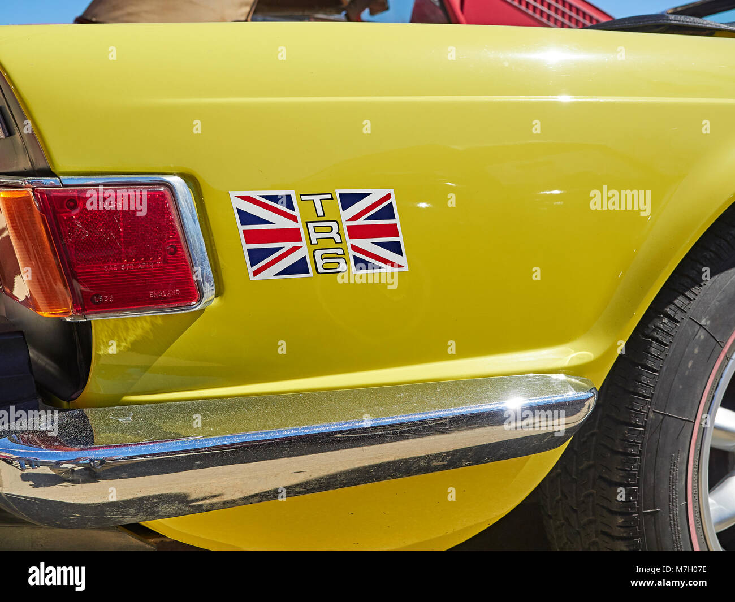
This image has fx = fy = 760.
(1) From the camera, how far is the tr6 decal seen at (x=321, y=232)? Report lengths in cm. Number only.
Solution: 79.0
(2) please estimate depth for the union jack flag sticker seen at (x=271, y=234)
Report lengths in cm. Number only.
Solution: 78.3
(3) I'd like the distance from the camera to the chrome side trim strip seen at (x=188, y=234). Report lengths in cm. Number only.
Solution: 76.8
